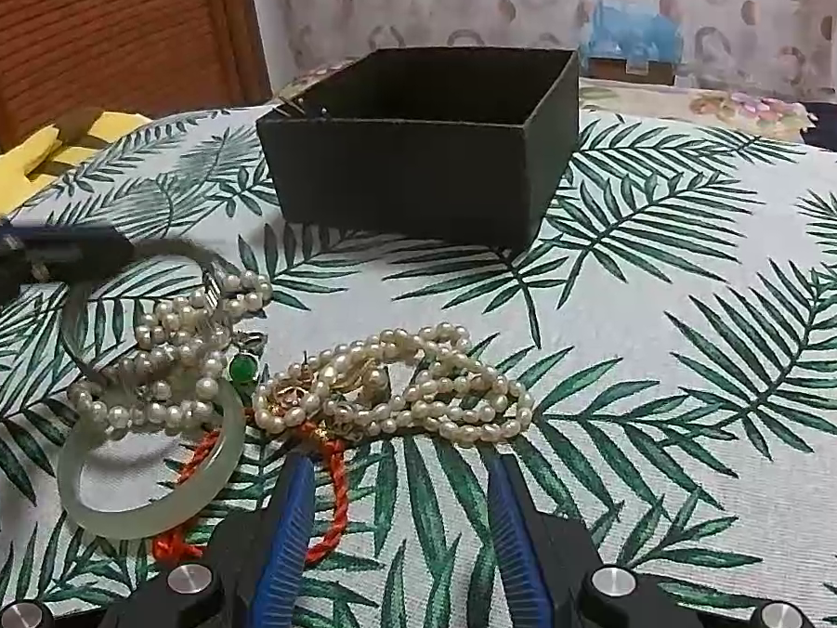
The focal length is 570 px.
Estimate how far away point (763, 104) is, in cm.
112.2
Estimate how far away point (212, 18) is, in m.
1.229
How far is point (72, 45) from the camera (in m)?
0.869
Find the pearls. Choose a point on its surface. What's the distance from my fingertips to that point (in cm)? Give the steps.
Where the fingertips would meet: pixel (406, 487), depth ≈ 12.9 cm
Pearls: pixel (433, 386), depth ≈ 17.7 cm
Ahead = object depth - fingertip depth = 17.7 - 12.9 = 4.8 cm
Right of the fingertips ≈ 0.9 cm
Down from the fingertips ≈ -1.9 cm
Total distance = sqrt(ahead^2 + right^2 + down^2) = sqrt(4.8^2 + 0.9^2 + (-1.9)^2) = 5.2 cm
